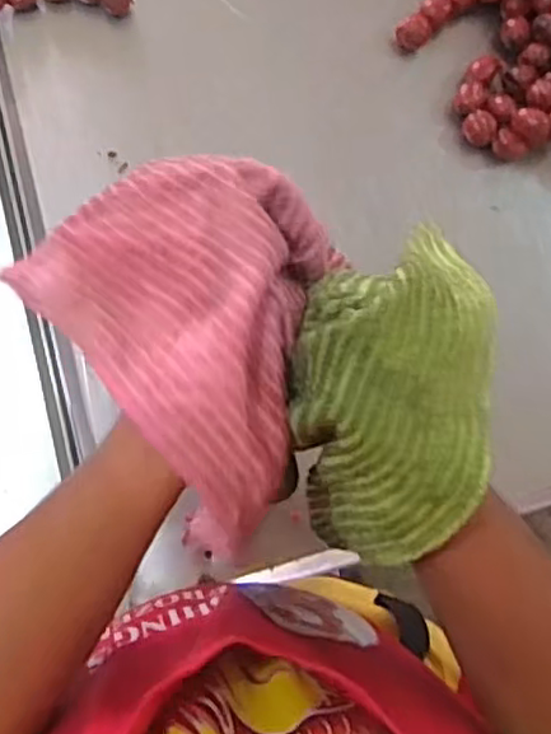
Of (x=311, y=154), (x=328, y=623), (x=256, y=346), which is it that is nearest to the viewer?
(x=256, y=346)

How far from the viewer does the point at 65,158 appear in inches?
29.29

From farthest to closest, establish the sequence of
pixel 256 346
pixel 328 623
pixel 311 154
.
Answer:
pixel 311 154 > pixel 328 623 > pixel 256 346

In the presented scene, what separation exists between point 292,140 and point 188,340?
20.82 inches

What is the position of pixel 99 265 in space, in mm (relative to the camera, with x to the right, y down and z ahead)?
(-85, -50, 352)

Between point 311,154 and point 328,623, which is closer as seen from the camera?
point 328,623

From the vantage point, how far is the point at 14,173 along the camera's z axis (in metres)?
0.724

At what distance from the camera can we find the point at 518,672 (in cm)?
44.2

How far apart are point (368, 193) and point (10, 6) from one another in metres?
0.454

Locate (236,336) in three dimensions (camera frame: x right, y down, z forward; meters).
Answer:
(-0.018, -0.015, 0.331)

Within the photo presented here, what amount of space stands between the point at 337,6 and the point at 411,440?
0.678 m

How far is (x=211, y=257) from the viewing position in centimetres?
34.5

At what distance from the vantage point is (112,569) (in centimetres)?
39.4

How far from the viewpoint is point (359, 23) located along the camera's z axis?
0.844 m

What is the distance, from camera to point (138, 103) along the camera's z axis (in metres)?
0.775

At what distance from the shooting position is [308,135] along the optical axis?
81.6 cm

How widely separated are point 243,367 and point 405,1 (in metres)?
0.692

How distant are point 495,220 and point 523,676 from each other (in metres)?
0.496

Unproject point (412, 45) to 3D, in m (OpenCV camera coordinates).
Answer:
(0.156, -0.367, 0.818)

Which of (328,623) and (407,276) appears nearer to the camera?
(407,276)

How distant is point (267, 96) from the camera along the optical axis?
821 millimetres

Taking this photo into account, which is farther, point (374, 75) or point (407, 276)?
point (374, 75)

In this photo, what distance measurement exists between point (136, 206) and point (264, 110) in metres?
0.513
